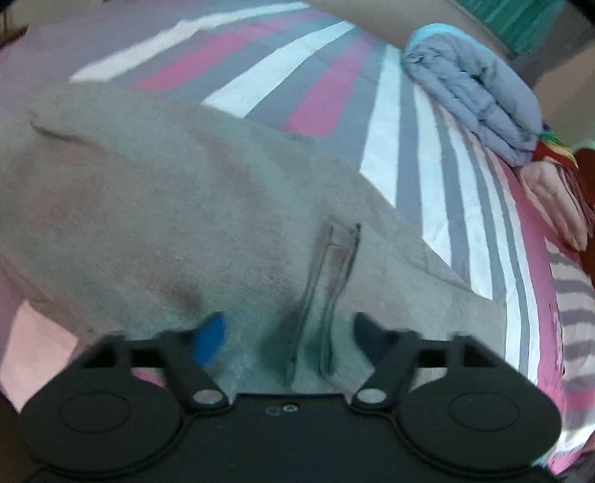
Q1. What is the distance between the camera and point (136,199)?
A1. 18.0 centimetres.

Q2. Which is at less depth: point (330,104) or point (453,130)?
A2. Point (330,104).

Q3. Estimate the distance from the camera to point (137,98).
A3. 22.4 centimetres.

Q4. Which has more distance from the camera: point (344,78) or point (163,213)?
A4. Point (344,78).

Q5. Could you tell me how far apart point (136,199) and point (137,98) really are?
A5. 13.7 centimetres.

Q6. How far from the camera would you say point (520,166) is?
A6. 70.7 centimetres.

